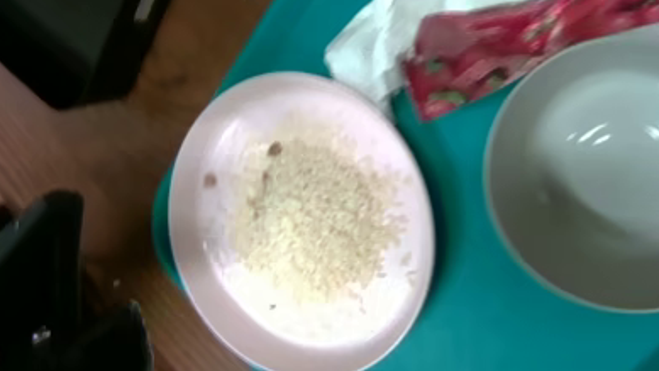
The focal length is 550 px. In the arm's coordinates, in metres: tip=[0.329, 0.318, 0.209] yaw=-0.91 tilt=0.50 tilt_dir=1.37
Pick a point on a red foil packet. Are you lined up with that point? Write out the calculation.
Red foil packet: at (481, 48)
Where the gripper would land: (541, 178)
Gap right in the picture ≈ -0.024 m
Gap up in the picture ≈ 0.065 m
Picture right, in the arm's axes = (cos(yaw), sin(yaw)) = (cos(-0.91), sin(-0.91)) = (0.614, -0.790)
Picture up, in the arm's axes = (-sin(yaw), cos(yaw)) = (0.790, 0.614)
Move = gap right * picture right + gap up * picture up = -0.024 * (0.614, -0.790) + 0.065 * (0.790, 0.614) = (0.037, 0.059) m
New position = tip + move = (0.329, 0.318) + (0.037, 0.059) = (0.366, 0.377) m
Distance to move = sqrt(0.037^2 + 0.059^2) = 0.070 m
Lined up (within 0.02 m)? 0.070 >= 0.02, so no
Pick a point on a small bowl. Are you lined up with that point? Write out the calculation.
Small bowl: at (636, 170)
Where the gripper would land: (541, 178)
Gap right in the picture ≈ 0.046 m
Gap up in the picture ≈ 0.006 m
Picture right, in the arm's axes = (cos(yaw), sin(yaw)) = (cos(-0.91), sin(-0.91)) = (0.614, -0.790)
Picture up, in the arm's axes = (-sin(yaw), cos(yaw)) = (0.790, 0.614)
Move = gap right * picture right + gap up * picture up = 0.046 * (0.614, -0.790) + 0.006 * (0.790, 0.614) = (0.033, -0.033) m
New position = tip + move = (0.329, 0.318) + (0.033, -0.033) = (0.362, 0.285) m
Distance to move = sqrt(0.033^2 + (-0.033)^2) = 0.047 m
Lined up (within 0.02 m)? 0.047 >= 0.02, so no
